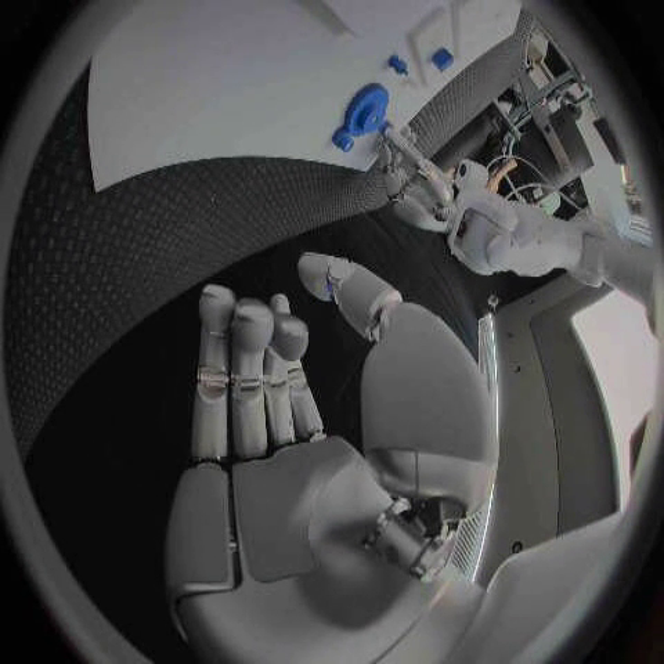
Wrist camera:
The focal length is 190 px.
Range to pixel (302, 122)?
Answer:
5.2 inches from the camera.
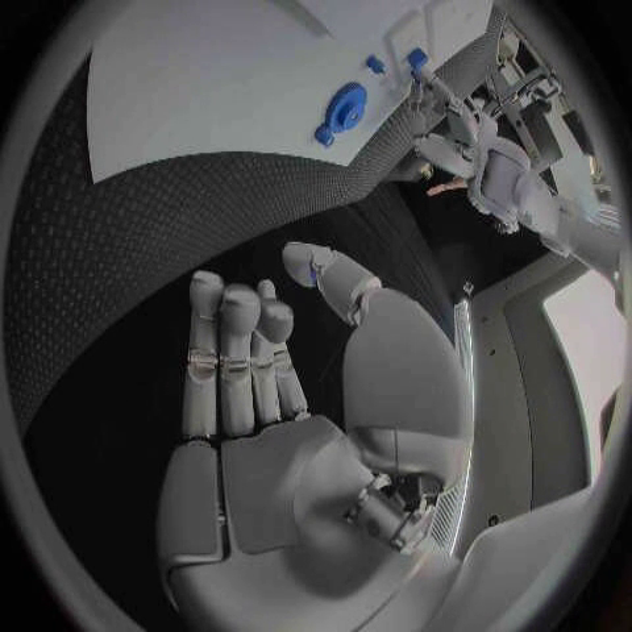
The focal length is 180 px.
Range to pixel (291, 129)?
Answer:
6.0 inches from the camera.
